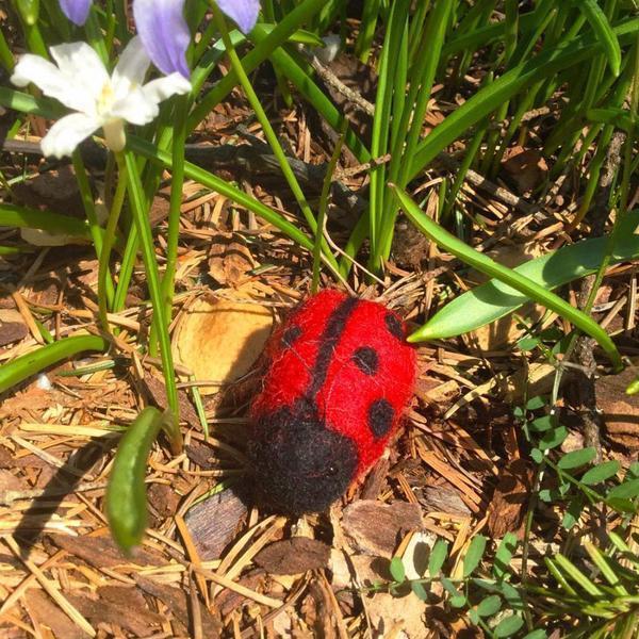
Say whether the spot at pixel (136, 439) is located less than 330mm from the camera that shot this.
Yes.
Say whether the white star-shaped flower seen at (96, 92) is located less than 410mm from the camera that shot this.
Yes.
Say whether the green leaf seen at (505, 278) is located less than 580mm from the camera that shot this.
Yes.
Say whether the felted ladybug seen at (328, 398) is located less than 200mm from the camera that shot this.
No.
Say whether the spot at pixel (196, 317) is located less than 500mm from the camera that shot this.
Yes.
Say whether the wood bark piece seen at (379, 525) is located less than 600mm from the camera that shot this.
Yes.
